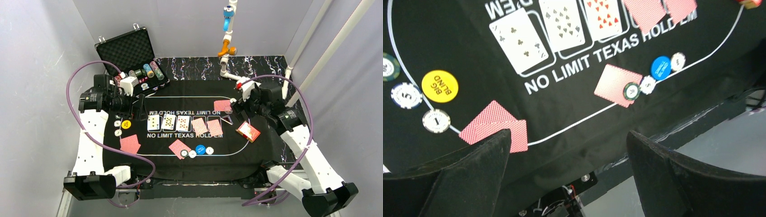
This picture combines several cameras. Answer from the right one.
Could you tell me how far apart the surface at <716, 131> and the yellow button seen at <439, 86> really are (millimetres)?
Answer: 648 mm.
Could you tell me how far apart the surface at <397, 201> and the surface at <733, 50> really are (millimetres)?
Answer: 627 mm.
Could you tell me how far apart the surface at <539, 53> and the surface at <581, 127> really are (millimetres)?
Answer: 165 mm.
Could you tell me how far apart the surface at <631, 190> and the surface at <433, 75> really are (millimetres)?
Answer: 483 mm.
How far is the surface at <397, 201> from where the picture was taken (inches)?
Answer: 2.1 in.
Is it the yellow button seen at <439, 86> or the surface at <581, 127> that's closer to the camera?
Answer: The yellow button seen at <439, 86>.
